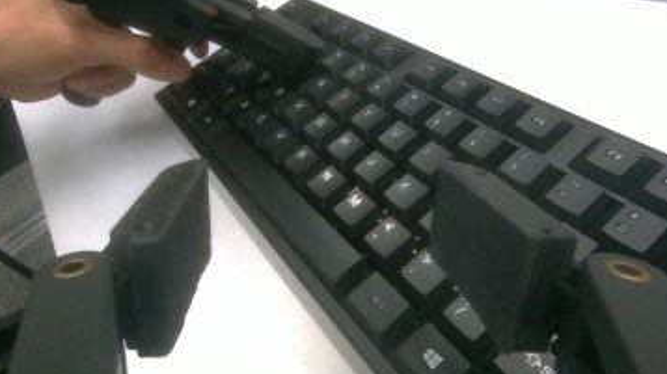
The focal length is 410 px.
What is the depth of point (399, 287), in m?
0.14
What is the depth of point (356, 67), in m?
0.22
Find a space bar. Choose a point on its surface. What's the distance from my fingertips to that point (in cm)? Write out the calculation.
Where the fingertips would meet: at (316, 183), depth ≈ 11.2 cm
Space bar: at (321, 248), depth ≈ 16.0 cm
Forward = object depth - fingertip depth = 16.0 - 11.2 = 4.8 cm
Right of the fingertips ≈ 0.6 cm
Down from the fingertips ≈ 2.8 cm
Distance = √(forward² + right² + down²) = √(4.8² + 0.6² + 2.8²) = 5.6 cm
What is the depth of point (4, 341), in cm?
6.2
